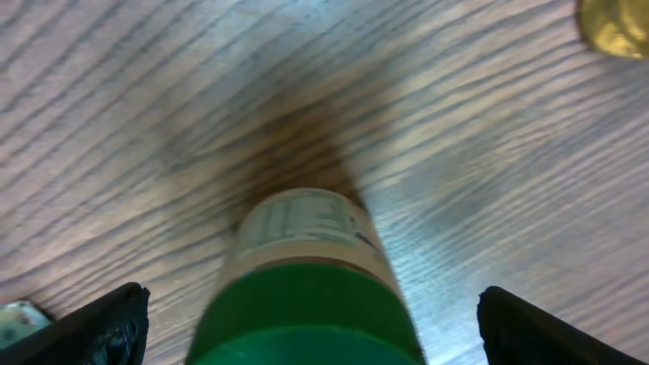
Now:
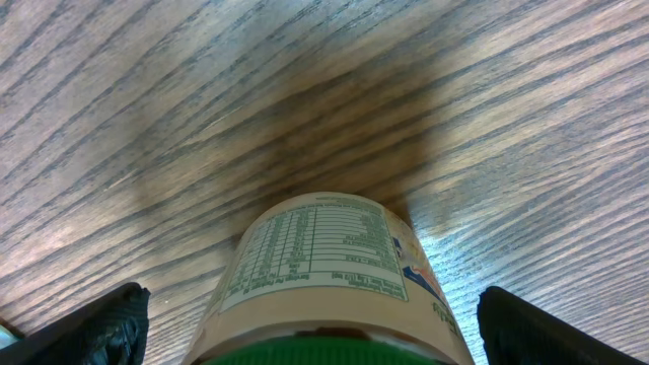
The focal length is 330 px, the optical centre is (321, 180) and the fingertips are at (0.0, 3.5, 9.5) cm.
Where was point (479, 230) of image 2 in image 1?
[418, 215]
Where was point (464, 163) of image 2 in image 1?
[404, 165]
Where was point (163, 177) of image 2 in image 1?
[178, 180]
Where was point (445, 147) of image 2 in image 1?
[390, 154]
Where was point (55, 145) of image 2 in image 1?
[94, 156]
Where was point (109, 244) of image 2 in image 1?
[132, 235]
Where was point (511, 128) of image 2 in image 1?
[435, 139]
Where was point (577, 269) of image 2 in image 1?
[491, 243]
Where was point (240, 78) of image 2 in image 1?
[241, 105]
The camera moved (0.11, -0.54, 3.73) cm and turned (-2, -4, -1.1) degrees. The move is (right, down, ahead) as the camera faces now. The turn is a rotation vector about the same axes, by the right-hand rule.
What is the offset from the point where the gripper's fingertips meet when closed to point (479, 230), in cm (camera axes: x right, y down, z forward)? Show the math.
Same point in image 1: (418, 215)
Lens distortion: small
Corrected for the turn = (418, 215) rotated by (2, 4, 1.1) degrees = (443, 206)
Parallax in x = 443 - 479 = -36 px
Pixels from centre = 443 - 321 = 122 px
Depth = (focal length * move right - pixels from centre * move ahead) / parallax = (330 * 0.11 - 122 * 3.73) / (-36) = (36.3 - 455.06) / (-36) = -418.76 / (-36) = 11.6 cm
Right of the camera = (x - centre x) * depth / focal length = (479 - 321) * 11.6 / 330 = 5.6 cm
Down from the camera = (y - centre y) * depth / focal length = (230 - 180) * 11.6 / 330 = 1.8 cm
Offset = (right, down, depth) - fingertips = (5.6, 1.8, 11.6) - (0.0, 3.5, 9.5) = (5.6, -1.7, 2.1) cm
Between the fingers? no
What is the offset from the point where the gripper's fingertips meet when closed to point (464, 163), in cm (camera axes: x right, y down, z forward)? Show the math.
Same point in image 1: (404, 165)
Lens distortion: small
Corrected for the turn = (404, 165) rotated by (2, 4, 1.1) degrees = (430, 155)
Parallax in x = 430 - 464 = -34 px
Pixels from centre = 430 - 321 = 109 px
Depth = (focal length * move right - pixels from centre * move ahead) / parallax = (330 * 0.11 - 109 * 3.73) / (-34) = (36.3 - 406.57) / (-34) = -370.27 / (-34) = 10.9 cm
Right of the camera = (x - centre x) * depth / focal length = (464 - 321) * 10.9 / 330 = 4.7 cm
Down from the camera = (y - centre y) * depth / focal length = (163 - 180) * 10.9 / 330 = -0.6 cm
Offset = (right, down, depth) - fingertips = (4.7, -0.6, 10.9) - (0.0, 3.5, 9.5) = (4.7, -4.1, 1.4) cm
Between the fingers? no
